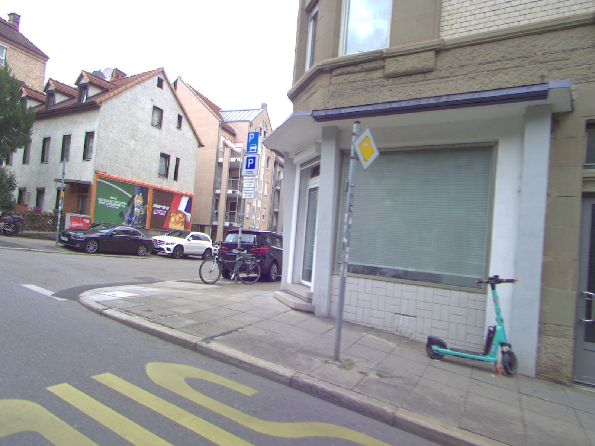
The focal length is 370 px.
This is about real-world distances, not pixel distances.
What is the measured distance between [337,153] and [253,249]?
17.4ft

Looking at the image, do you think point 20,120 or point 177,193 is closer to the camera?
point 20,120

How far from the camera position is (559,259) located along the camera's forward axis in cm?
505

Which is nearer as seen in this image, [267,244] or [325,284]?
[325,284]

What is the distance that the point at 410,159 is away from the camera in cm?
623

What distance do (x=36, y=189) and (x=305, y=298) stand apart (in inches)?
903

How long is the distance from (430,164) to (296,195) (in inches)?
124

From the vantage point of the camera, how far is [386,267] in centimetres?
624

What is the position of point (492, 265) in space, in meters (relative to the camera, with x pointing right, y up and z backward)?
(2.79, -0.59, -5.37)

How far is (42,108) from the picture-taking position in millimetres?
23266

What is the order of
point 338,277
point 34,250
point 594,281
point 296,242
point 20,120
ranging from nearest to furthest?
point 594,281, point 338,277, point 296,242, point 34,250, point 20,120

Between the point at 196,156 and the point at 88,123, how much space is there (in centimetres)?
774

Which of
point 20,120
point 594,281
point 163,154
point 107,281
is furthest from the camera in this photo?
point 163,154

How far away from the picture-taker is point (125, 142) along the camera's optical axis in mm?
21578

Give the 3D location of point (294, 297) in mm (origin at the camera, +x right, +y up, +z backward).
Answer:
(-62, -1454, -7393)

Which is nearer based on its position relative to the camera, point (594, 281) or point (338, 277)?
point (594, 281)

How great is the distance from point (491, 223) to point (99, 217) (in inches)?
796

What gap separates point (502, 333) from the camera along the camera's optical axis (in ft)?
16.0

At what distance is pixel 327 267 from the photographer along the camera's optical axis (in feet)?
21.5

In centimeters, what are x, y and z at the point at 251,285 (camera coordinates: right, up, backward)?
(-128, -167, -1009)

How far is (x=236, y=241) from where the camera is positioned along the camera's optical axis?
12.2m

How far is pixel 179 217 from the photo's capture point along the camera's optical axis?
83.3 ft

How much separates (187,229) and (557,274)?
24.0 m
